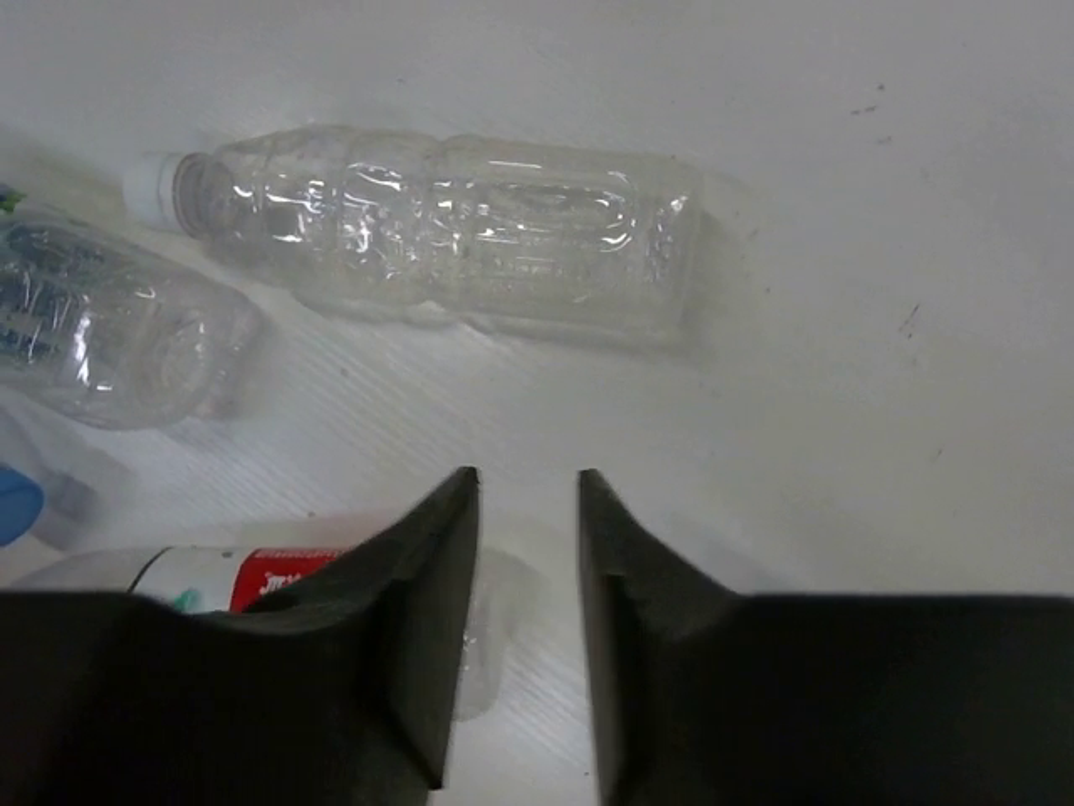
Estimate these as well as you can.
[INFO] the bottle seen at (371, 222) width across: 0.07m.
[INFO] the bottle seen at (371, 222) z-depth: 0.28m.
